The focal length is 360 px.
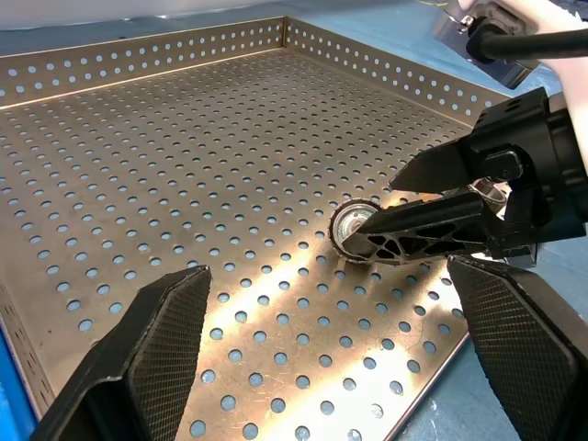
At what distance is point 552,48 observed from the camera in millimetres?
104

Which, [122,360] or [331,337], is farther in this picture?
[331,337]

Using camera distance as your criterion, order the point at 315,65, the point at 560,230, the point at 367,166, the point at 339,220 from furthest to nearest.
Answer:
the point at 315,65
the point at 367,166
the point at 339,220
the point at 560,230

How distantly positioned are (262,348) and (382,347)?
5.9 cm

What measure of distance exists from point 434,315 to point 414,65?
1.029 ft

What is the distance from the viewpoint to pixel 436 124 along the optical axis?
0.380m

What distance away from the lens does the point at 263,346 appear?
0.173 metres

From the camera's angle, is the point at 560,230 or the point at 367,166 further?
the point at 367,166

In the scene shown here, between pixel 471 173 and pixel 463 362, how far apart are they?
10.0 cm

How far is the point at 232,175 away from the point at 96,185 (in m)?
0.096

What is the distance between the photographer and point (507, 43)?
0.113 metres

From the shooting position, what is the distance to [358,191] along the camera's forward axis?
0.270 metres

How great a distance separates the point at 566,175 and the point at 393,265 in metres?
0.102

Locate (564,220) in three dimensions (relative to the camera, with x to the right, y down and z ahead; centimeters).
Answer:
(10.5, -0.1, 14.1)

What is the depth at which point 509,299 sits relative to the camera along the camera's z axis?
0.251 ft

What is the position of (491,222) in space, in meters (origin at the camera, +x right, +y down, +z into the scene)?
(0.083, 0.000, 0.152)

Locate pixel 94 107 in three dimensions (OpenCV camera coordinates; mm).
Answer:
(-188, -108, 335)

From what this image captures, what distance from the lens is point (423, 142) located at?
344 millimetres

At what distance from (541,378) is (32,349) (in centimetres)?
19.1

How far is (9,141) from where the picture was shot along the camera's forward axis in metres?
0.282

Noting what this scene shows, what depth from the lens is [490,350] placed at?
0.083 m

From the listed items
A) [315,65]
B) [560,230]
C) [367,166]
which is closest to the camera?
[560,230]

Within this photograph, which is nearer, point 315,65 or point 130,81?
point 130,81
